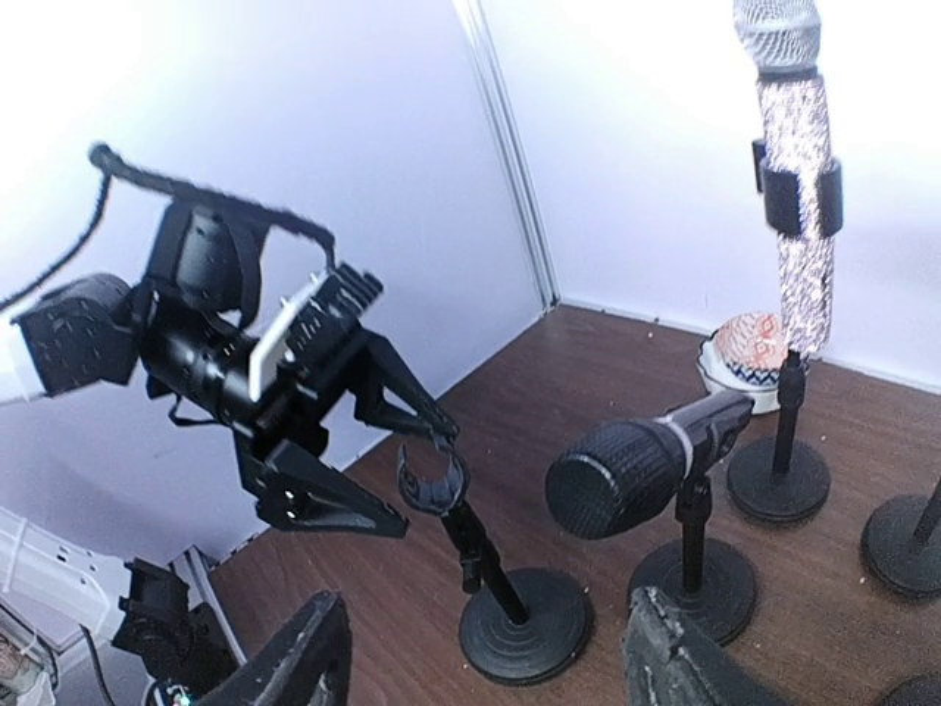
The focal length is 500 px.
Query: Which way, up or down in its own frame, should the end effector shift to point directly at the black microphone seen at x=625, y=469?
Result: Down
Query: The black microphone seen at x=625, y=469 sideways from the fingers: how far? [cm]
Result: Right 5.2 cm
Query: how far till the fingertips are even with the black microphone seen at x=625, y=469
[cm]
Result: Approximately 7.8 cm
